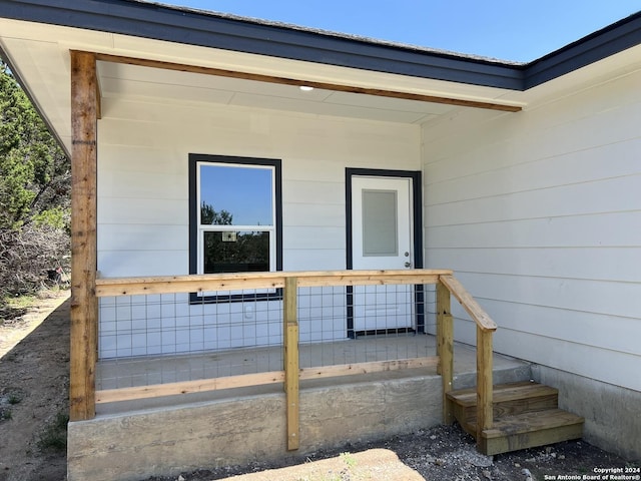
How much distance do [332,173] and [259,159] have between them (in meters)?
0.81

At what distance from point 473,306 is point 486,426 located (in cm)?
81

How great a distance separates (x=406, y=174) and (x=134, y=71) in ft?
9.94

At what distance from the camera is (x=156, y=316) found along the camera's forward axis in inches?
165

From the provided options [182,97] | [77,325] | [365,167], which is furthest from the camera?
[365,167]

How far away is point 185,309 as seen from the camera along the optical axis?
4.31 metres

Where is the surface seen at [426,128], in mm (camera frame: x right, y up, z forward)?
(1218, 1288, 5168)

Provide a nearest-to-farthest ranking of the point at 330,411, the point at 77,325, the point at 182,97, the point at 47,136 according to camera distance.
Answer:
the point at 77,325, the point at 330,411, the point at 182,97, the point at 47,136

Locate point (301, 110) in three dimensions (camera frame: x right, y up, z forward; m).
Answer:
(-0.19, 1.33, 4.61)

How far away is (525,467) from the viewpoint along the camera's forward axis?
9.70ft

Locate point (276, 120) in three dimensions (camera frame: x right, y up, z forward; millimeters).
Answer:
(-452, 1241, 4648)

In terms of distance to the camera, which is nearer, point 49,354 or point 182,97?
point 182,97

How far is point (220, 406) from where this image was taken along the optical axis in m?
2.90

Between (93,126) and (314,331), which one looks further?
(314,331)

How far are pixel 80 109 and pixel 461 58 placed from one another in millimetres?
2623

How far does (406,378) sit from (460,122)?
8.87 feet

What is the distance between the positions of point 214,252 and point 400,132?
249 centimetres

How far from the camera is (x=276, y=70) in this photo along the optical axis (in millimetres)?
3119

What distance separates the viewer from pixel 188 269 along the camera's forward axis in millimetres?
4301

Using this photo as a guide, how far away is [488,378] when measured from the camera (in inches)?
120

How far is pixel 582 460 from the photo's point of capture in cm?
307

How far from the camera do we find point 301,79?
329 cm

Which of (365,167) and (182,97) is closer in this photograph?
(182,97)
